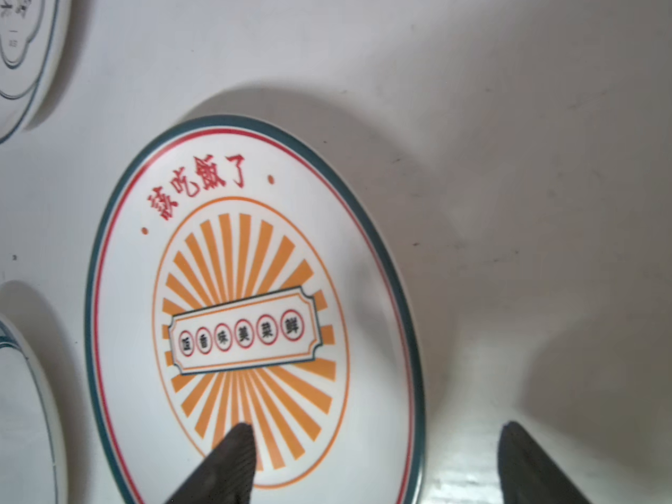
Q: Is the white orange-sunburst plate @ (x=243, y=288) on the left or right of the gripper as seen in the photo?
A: left
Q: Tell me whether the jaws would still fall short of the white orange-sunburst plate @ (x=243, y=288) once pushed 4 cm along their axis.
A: yes
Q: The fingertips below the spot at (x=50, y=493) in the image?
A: no
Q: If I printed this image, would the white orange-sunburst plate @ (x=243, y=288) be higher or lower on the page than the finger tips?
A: higher
